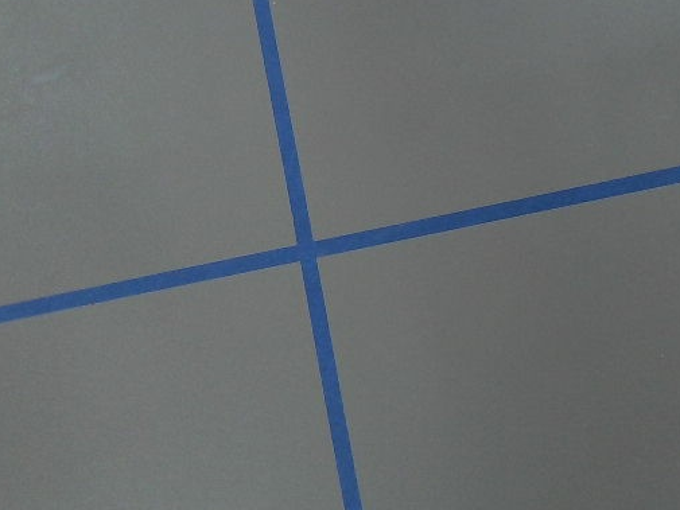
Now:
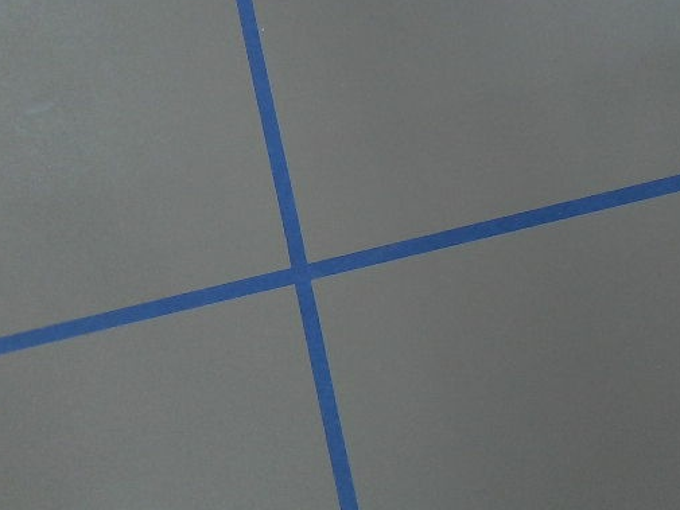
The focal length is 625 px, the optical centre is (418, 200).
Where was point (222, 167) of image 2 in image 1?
[230, 142]
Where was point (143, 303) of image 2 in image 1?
[148, 275]
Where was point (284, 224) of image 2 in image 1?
[291, 200]
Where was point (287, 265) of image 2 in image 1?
[293, 243]
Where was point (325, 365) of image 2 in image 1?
[328, 343]
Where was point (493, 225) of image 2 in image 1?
[501, 209]
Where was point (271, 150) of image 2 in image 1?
[279, 125]
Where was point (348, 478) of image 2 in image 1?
[347, 455]
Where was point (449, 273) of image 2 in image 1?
[454, 256]
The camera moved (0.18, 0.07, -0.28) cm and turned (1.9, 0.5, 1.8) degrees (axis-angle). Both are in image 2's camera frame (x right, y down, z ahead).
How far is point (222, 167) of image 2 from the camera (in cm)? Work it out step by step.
Match in image 1: (230, 142)
Lens distortion: small
With the camera's turn undone = (230, 142) rotated by (-1.9, -0.5, -1.8) degrees = (223, 169)
Shift in y = 169 - 167 = 2 px, too small to triangulate
Estimated depth ≈ 39.5 cm
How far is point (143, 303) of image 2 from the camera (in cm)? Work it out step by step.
Match in image 1: (148, 275)
Lens distortion: small
With the camera's turn undone = (148, 275) rotated by (-1.9, -0.5, -1.8) degrees = (143, 305)
Shift in y = 305 - 303 = 2 px, too small to triangulate
Estimated depth ≈ 38.5 cm
